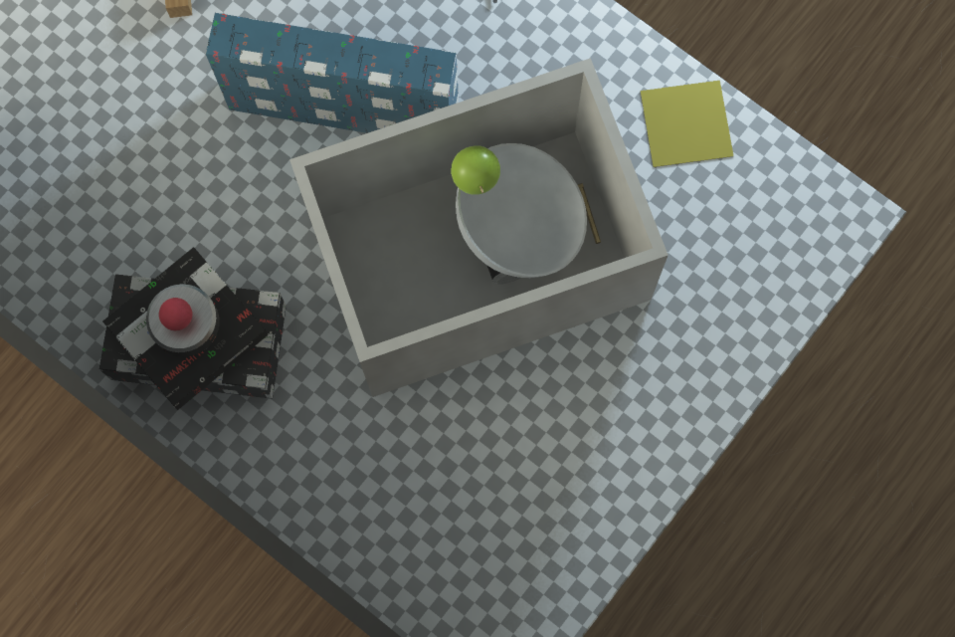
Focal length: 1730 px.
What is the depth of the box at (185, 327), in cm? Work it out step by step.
Real size ≈ 14.4 cm
Endpoints: (139, 366), (230, 290)
Apparent size = √((230 − 139)² + (366 − 290)²) = 119 px
Depth = focal length × real size / apparent size = 1730 × 14.4 / 119 = 209.3 cm
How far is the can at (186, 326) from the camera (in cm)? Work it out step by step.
Real size ≈ 8.8 cm
Endpoints: (163, 291), (202, 350)
Apparent size = √((202 − 163)² + (350 − 291)²) = 71 px
Depth = focal length × real size / apparent size = 1730 × 8.8 / 71 = 214.4 cm
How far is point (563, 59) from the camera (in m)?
2.307
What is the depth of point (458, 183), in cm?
208.0
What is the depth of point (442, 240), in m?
2.248
